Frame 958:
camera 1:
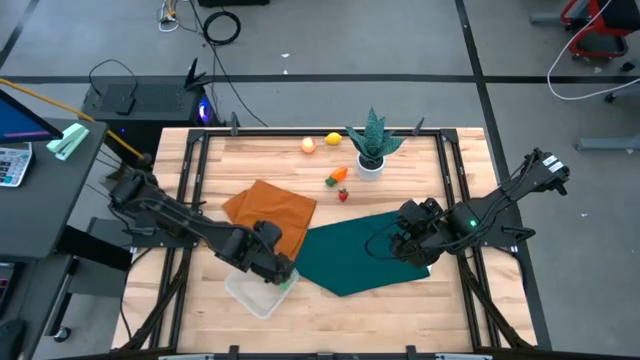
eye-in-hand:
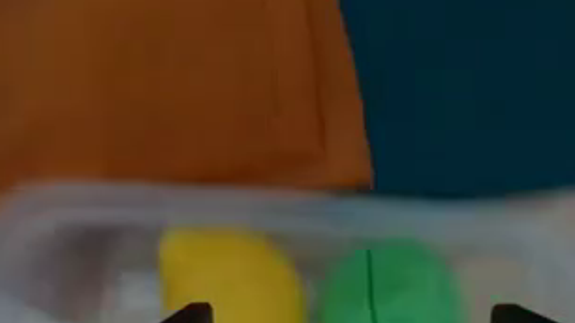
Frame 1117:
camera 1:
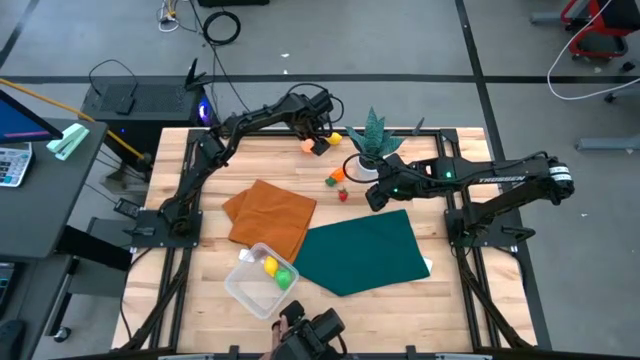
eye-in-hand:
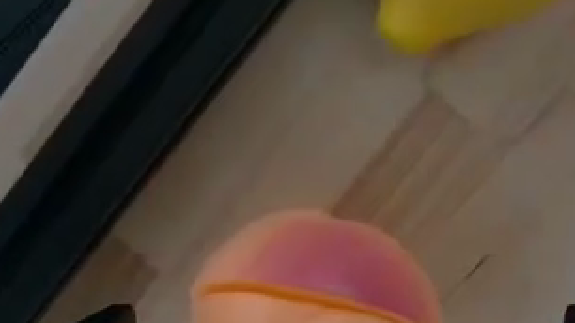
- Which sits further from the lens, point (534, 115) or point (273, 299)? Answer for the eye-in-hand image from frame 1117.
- point (534, 115)
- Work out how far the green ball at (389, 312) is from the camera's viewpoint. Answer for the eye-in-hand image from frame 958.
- 18.3 cm
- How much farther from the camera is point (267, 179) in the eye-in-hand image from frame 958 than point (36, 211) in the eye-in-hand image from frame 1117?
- 8.1 cm
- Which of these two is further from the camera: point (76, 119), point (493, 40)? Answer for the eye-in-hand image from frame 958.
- point (493, 40)
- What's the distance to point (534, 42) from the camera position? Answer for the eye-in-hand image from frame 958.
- 23.7 cm
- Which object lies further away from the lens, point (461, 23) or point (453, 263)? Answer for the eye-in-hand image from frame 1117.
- point (453, 263)
